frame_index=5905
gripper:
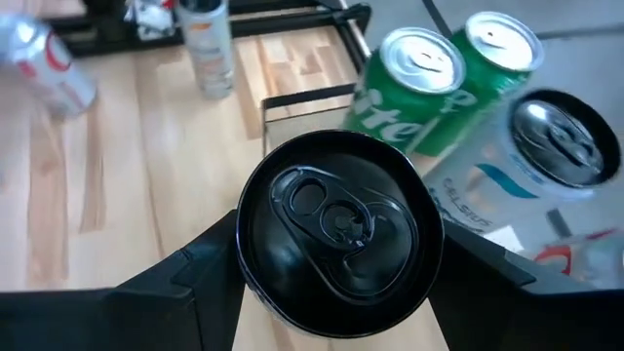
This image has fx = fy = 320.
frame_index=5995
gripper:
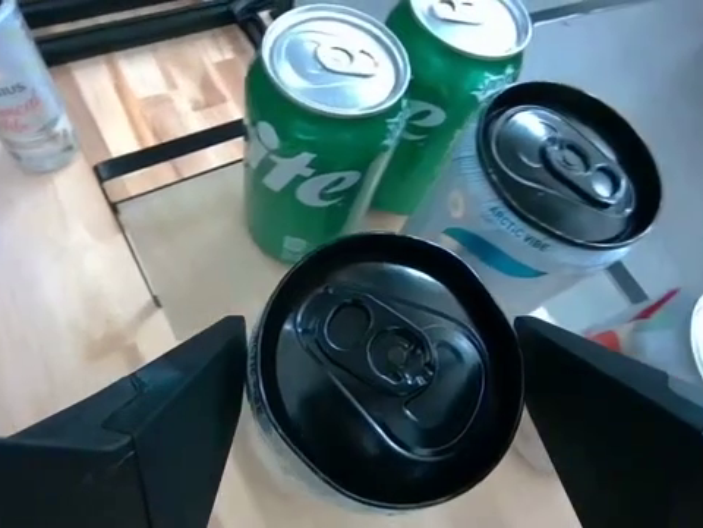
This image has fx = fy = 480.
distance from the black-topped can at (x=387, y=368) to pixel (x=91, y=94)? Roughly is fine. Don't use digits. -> Nineteen inches.
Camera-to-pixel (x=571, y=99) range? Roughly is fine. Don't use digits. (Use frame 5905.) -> Six inches.
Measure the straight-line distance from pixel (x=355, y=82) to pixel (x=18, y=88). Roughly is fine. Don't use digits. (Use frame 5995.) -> Twelve inches.
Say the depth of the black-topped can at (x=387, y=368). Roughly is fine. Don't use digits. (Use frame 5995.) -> Four inches.
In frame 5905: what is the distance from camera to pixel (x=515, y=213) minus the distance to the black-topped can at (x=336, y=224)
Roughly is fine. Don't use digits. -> Three inches.
